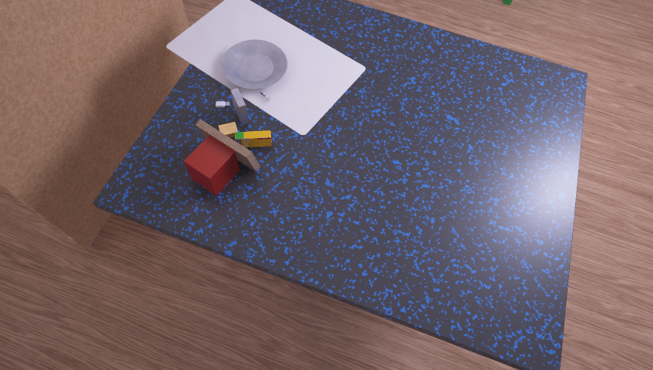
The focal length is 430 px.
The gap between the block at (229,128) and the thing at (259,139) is 1.4 cm.
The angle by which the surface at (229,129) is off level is 1°.
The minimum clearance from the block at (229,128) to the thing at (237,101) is 1.5 cm.
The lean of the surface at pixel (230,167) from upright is 0°.
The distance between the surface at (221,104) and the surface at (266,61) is 19.7 cm.
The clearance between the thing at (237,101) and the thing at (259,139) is 4.8 cm.
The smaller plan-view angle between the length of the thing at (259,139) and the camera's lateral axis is 6°.
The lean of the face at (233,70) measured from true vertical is 69°.
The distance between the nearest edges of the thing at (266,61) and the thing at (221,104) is 5.1 cm.
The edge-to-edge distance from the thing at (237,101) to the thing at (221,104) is 1.5 cm.
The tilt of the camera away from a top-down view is 28°.
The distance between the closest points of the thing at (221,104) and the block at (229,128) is 6.5 cm.
